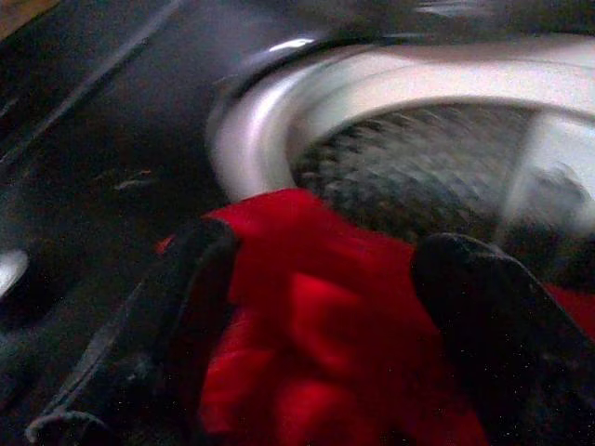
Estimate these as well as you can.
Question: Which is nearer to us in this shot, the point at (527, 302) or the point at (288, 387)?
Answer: point at (527, 302)

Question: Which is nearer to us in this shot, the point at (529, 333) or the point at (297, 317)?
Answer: point at (529, 333)

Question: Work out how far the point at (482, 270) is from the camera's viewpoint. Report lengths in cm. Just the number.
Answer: 7.4

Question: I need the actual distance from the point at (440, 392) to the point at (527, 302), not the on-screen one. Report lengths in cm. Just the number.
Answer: 3.3

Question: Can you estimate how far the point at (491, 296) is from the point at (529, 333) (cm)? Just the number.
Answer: 1.0

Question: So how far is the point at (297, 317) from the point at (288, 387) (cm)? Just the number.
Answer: 1.8

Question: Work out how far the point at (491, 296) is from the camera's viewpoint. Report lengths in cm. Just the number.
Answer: 7.0

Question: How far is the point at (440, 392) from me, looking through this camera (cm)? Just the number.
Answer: 8.6

